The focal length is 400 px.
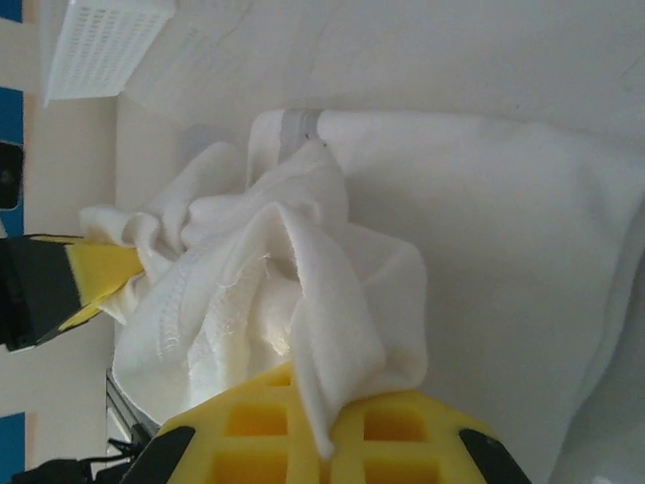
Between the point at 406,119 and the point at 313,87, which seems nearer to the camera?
the point at 406,119

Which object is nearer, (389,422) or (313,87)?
(389,422)

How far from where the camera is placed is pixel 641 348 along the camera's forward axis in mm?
120

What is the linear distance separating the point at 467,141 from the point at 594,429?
114mm

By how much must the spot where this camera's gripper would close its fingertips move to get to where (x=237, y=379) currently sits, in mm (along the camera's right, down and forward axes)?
(-26, 8, 24)

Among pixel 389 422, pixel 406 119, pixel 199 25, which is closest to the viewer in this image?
pixel 389 422

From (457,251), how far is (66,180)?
719 millimetres

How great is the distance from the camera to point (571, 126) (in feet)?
0.443

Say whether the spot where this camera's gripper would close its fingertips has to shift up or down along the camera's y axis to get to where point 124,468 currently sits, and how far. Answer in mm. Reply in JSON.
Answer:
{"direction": "down", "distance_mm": 236}

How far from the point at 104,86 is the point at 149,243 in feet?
1.572

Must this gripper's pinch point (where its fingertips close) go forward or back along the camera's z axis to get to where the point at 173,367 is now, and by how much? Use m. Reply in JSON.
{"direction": "forward", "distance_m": 0.059}

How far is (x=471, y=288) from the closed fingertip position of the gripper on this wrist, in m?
0.094

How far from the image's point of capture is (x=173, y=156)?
448 mm

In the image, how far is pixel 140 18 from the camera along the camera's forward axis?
42.8cm

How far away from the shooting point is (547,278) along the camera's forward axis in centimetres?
14.1

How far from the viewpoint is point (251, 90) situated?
0.309 meters

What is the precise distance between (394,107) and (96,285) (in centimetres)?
18.9

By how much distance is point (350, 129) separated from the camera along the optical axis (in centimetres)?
21.0

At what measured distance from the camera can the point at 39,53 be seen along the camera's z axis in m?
0.651

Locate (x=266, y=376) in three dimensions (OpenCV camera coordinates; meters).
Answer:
(-0.011, 0.028, 0.082)

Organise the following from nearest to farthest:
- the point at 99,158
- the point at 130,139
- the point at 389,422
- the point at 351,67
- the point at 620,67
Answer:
the point at 389,422 → the point at 620,67 → the point at 351,67 → the point at 130,139 → the point at 99,158

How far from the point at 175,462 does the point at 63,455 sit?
33.60 inches

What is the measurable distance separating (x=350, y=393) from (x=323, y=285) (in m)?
0.020

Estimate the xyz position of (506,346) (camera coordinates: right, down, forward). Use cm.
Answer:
(7.2, 4.0, 15.3)

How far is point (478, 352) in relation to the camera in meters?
0.162

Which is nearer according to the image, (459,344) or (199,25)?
(459,344)

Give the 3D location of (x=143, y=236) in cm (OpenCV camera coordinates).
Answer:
(-10.1, -0.3, 22.5)
